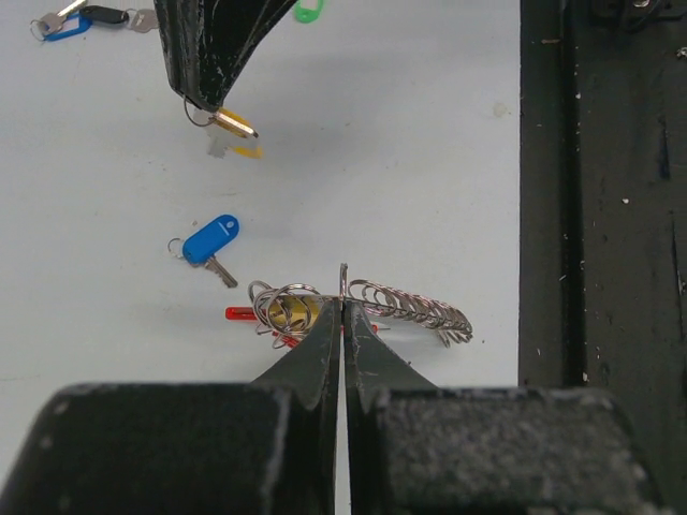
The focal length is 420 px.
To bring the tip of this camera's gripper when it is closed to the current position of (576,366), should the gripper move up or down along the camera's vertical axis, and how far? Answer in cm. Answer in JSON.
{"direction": "down", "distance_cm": 5.4}

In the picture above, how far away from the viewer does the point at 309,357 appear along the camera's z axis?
0.312 feet

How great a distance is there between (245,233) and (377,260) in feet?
0.343

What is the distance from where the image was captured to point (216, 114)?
143mm

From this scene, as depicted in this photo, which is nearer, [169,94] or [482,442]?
[482,442]

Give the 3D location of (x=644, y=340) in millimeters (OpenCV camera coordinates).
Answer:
(197, 53, 275)

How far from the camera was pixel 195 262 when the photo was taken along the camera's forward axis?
31.8 centimetres

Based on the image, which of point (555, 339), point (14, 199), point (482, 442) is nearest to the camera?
point (482, 442)

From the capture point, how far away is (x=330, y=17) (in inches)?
14.52

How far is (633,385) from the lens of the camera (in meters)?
0.269

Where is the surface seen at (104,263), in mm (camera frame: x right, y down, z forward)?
(-193, 2, 331)

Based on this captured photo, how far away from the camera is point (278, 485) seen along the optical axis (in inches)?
1.41

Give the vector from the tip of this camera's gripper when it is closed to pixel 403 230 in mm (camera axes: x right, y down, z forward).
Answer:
(43, -40, 164)

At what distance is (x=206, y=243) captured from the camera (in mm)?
320

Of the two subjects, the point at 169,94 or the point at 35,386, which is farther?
the point at 169,94

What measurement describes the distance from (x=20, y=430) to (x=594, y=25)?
0.543 meters

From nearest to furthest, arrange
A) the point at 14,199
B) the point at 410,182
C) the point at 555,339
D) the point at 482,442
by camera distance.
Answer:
the point at 482,442, the point at 555,339, the point at 410,182, the point at 14,199

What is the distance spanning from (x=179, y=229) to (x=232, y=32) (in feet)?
0.749

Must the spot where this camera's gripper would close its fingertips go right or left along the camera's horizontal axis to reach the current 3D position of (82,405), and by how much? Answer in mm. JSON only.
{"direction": "left", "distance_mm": 20}

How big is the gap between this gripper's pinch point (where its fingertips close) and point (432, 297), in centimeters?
16.2

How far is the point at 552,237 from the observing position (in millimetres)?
308

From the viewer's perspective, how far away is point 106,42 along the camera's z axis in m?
0.387

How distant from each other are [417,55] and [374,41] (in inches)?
1.56

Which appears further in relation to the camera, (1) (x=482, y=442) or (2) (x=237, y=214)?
(2) (x=237, y=214)

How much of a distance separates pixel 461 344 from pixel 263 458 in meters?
0.274

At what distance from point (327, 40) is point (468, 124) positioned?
5.70 inches

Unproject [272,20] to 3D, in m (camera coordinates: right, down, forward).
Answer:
(-0.026, -0.082, 0.142)
